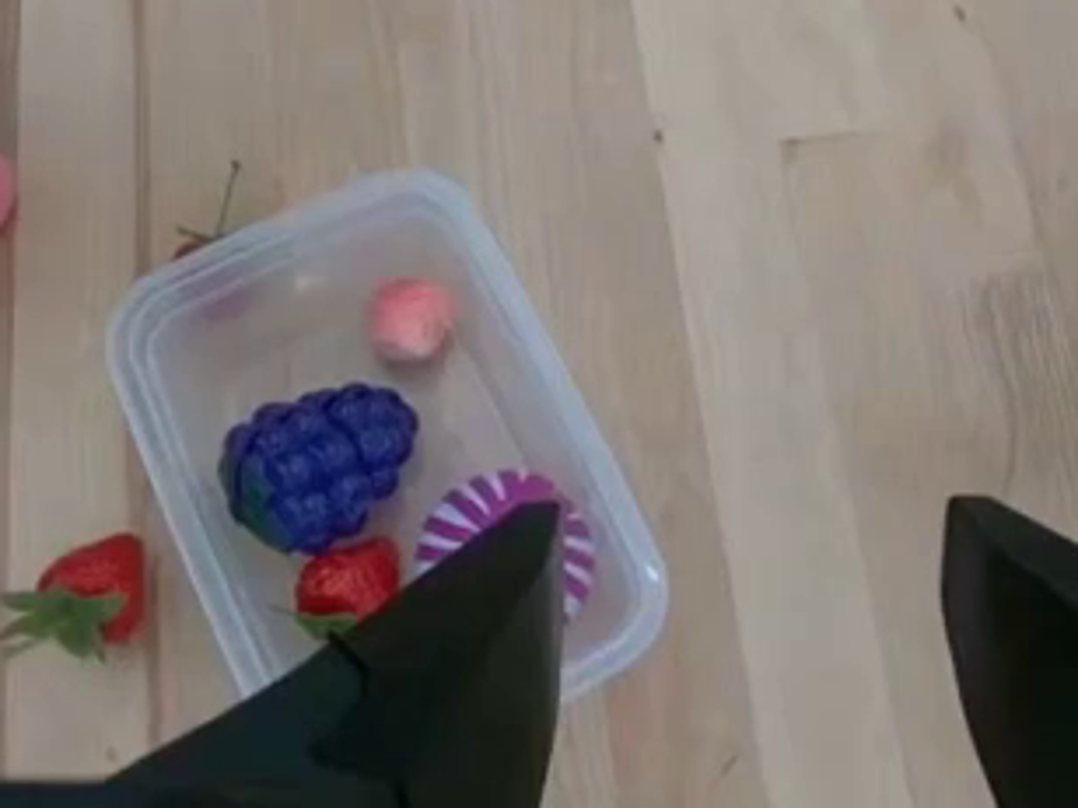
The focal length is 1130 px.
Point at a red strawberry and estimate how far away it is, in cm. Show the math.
Location: (82, 610)
Endpoints: (51, 563), (108, 642)
Size in pixels = √((108 − 51)² + (642 − 563)²) = 97 px
Actual size ≈ 3.0 cm
Distance from the camera = focal length × actual size ÷ size in pixels = 1130 × 3.0 ÷ 97 = 34.9 cm
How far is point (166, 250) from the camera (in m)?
0.404
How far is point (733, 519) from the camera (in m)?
0.389
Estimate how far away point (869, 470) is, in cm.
39.8
